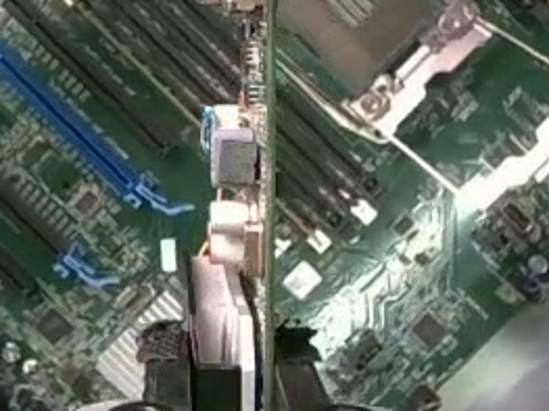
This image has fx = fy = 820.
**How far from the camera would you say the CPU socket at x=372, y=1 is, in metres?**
Around 0.336 metres

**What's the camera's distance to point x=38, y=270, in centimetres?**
Around 33.9 centimetres

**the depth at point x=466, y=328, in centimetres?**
Around 36.4 centimetres

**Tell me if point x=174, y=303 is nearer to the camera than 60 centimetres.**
Yes

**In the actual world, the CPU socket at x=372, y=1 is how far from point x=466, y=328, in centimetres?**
Around 14.3 centimetres

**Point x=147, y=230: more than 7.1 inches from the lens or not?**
Yes

